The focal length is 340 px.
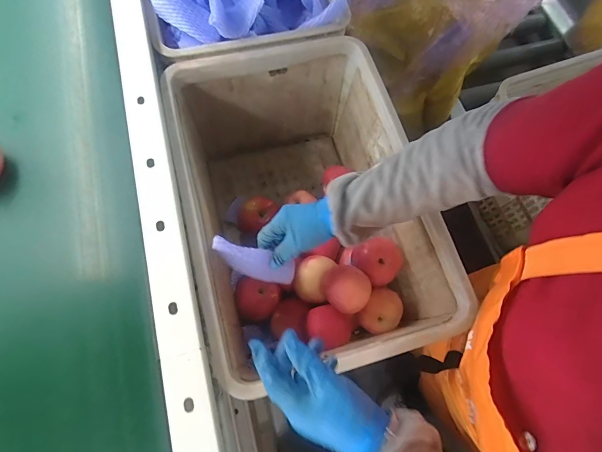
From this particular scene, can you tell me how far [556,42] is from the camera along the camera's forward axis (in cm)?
124.3

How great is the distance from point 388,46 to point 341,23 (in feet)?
1.950

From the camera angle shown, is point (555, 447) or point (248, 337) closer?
point (555, 447)

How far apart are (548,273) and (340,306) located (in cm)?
36.1

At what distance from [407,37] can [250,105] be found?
2.312ft

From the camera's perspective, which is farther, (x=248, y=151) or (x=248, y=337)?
(x=248, y=151)

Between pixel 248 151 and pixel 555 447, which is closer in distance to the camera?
pixel 555 447

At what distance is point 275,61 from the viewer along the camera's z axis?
632 mm

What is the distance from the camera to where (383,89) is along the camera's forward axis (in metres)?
0.582

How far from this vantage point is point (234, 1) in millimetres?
660

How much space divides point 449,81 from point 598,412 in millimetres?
1090

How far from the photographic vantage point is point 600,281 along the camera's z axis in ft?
0.642

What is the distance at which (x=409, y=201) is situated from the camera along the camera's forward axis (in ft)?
1.417

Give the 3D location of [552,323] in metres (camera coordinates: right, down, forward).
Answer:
(0.158, 0.061, 0.216)

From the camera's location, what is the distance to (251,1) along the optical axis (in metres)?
0.612

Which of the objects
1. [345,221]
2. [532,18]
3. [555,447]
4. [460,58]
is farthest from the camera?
[532,18]

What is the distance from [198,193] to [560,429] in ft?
1.606

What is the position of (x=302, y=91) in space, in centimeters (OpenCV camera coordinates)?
(0.3, -27.9, 71.2)

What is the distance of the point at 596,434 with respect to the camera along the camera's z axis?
18.7 centimetres

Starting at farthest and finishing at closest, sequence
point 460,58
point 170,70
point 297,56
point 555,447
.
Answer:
point 460,58 > point 297,56 > point 170,70 > point 555,447

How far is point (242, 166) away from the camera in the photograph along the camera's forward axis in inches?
32.09

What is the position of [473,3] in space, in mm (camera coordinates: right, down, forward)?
(485, -627, 967)

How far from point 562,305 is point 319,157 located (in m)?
0.686
